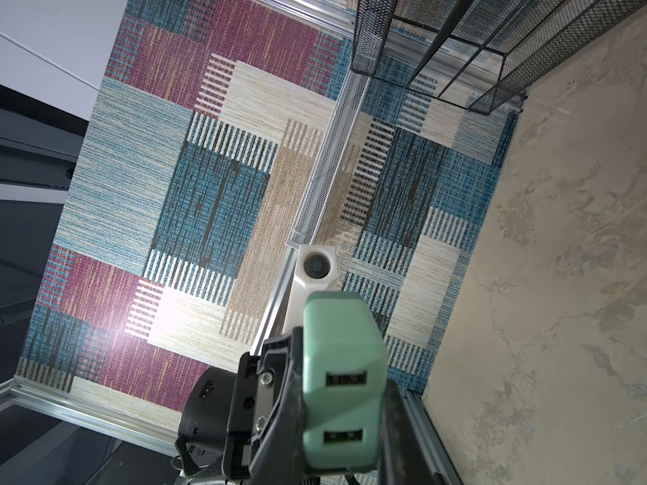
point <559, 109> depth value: 449 millimeters
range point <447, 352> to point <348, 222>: 348 millimeters
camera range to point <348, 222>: 670 millimeters
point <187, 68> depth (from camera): 662 millimeters
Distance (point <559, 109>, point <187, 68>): 781 millimeters
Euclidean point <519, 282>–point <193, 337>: 706 millimeters
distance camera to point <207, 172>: 674 millimeters
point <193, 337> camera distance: 695 millimeters
